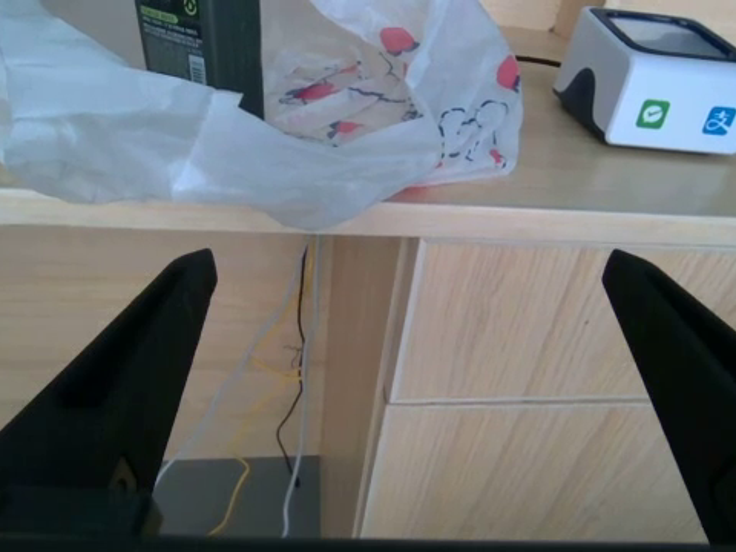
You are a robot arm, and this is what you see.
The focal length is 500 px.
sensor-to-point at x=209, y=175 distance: 15.1 cm
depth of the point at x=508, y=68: 30.5 cm
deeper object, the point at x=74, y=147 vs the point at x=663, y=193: the point at x=663, y=193
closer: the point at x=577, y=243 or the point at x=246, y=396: the point at x=577, y=243
